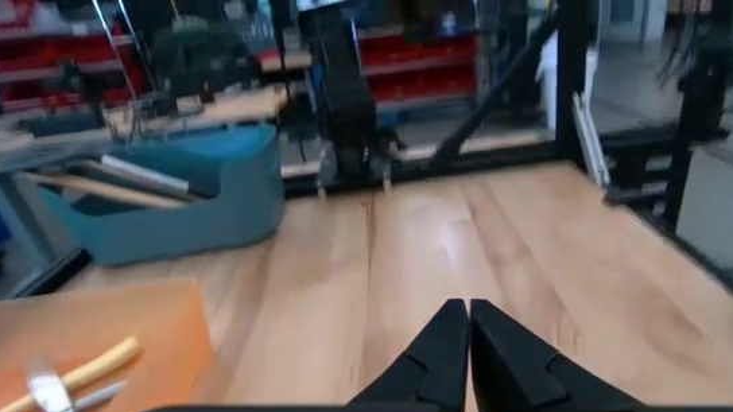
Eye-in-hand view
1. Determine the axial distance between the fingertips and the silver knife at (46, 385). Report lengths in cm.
20.2 cm forward.
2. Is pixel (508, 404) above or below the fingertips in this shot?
Pixel (508, 404) appears below the fingertips in the shot.
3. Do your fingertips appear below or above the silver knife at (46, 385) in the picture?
The fingertips appear above the silver knife at (46, 385) in the picture.
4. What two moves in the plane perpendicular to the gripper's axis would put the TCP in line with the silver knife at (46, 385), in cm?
It's 33.2 cm to the left and 17.8 cm down in the gripper's frame.
